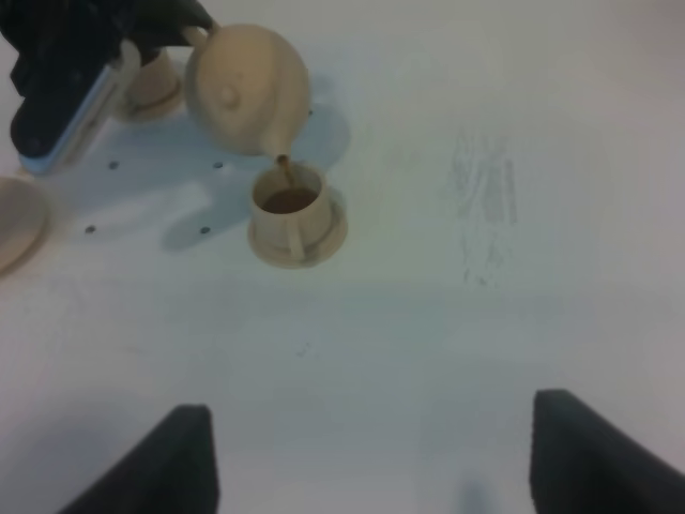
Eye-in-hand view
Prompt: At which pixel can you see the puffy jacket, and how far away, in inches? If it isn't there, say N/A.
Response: N/A

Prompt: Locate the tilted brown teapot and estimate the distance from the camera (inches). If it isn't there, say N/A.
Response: (247,88), 14.2 in

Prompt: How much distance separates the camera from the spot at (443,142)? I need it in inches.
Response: Around 20.1 in.

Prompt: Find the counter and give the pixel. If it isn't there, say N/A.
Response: (482,322)

